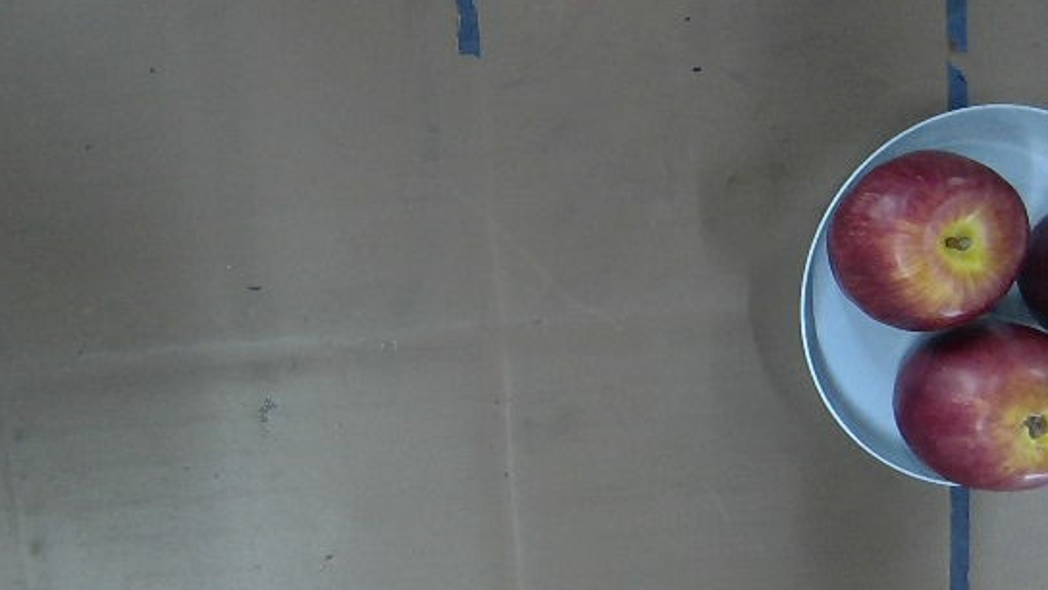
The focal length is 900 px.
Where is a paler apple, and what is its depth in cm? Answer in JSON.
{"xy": [929, 230], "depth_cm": 37.0}
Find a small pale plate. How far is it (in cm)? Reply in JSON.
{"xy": [1037, 149], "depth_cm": 42.7}
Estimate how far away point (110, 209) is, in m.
0.43
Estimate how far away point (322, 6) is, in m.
0.42
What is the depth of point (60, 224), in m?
0.43
